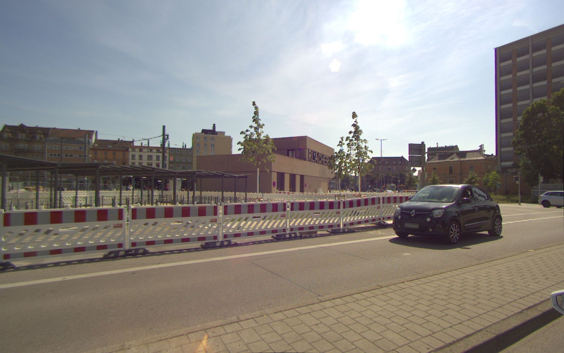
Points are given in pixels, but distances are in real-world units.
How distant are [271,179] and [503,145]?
76369 mm

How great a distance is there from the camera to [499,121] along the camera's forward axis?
76328mm

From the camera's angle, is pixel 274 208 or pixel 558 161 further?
pixel 558 161

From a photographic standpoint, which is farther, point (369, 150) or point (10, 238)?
point (369, 150)

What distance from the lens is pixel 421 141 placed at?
30.0 m

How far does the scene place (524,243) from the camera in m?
7.21

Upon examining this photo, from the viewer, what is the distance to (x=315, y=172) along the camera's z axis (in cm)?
3896

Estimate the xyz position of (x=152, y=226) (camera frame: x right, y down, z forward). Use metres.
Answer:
(-5.35, 1.89, 11.81)

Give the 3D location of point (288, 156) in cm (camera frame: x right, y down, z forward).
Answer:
(44, -227, 3070)

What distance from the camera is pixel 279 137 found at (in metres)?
36.9

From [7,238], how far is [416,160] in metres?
31.2

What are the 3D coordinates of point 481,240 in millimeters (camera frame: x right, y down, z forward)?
(5236, 1566, 7664)

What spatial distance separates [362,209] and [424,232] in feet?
23.2

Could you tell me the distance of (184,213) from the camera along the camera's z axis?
7.22 metres

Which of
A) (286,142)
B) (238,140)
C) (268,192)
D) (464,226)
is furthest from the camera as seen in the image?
(286,142)

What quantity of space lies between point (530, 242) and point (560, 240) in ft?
1.76

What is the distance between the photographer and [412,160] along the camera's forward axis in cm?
3018

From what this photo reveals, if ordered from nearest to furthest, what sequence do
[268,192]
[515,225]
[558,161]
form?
[515,225]
[268,192]
[558,161]

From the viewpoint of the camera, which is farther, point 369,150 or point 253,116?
point 369,150

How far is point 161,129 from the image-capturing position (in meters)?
27.4

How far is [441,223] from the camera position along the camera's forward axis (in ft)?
25.7

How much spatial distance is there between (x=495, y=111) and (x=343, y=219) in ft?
283

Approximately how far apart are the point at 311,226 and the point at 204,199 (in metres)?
18.4
